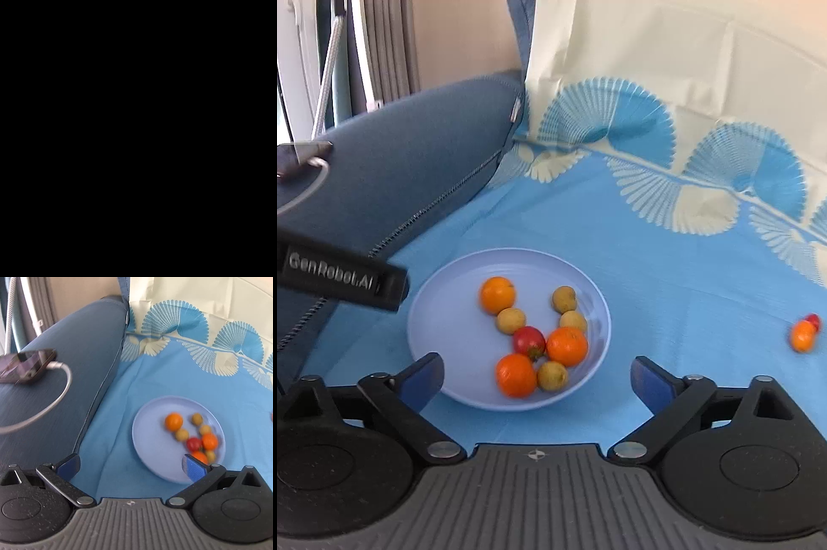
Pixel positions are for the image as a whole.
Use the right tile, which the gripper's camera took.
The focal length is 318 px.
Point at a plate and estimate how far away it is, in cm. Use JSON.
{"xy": [590, 305], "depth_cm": 31.8}
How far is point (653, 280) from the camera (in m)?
0.371
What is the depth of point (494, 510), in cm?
4.1
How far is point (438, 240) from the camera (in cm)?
39.1
